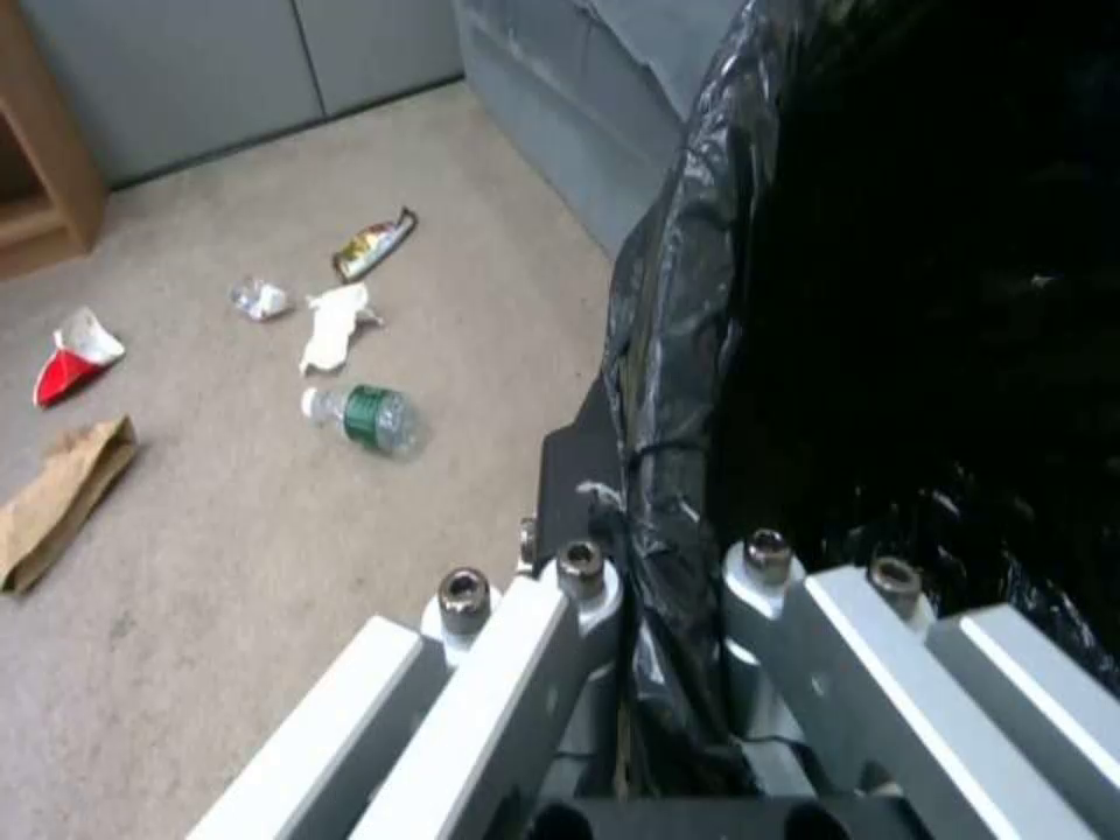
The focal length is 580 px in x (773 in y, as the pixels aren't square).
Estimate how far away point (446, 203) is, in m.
1.164
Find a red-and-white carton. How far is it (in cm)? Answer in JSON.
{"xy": [72, 356], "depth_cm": 91.8}
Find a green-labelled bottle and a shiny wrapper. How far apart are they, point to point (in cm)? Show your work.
Green-labelled bottle: pixel (363, 418), depth ≈ 70.8 cm
Shiny wrapper: pixel (372, 244), depth ≈ 106.0 cm
Offset across the image ≈ 26.8 cm
Depth offset = 106.0 - 70.8 = 35.2 cm
Total distance = √(offset across the image² + depth offset²) = √(26.8² + 35.2²) = 44.2 cm
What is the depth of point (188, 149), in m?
1.451
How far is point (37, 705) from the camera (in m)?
0.575
